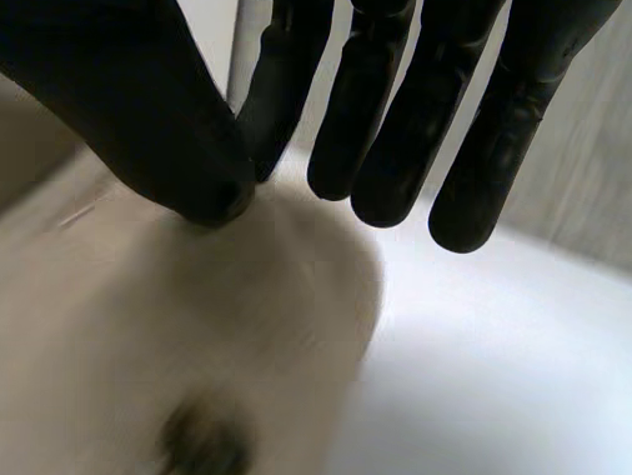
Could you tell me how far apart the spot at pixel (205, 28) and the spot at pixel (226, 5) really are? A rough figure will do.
0.05 m.

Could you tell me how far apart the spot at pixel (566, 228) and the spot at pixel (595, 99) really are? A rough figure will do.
0.12 m.

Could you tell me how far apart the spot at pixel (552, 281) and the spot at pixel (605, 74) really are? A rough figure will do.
0.21 m.

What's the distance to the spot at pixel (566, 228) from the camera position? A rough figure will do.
0.49 m.

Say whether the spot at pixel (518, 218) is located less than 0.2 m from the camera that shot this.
No.

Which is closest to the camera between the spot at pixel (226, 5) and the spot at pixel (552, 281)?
The spot at pixel (552, 281).

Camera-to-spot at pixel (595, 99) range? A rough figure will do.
0.46 m.

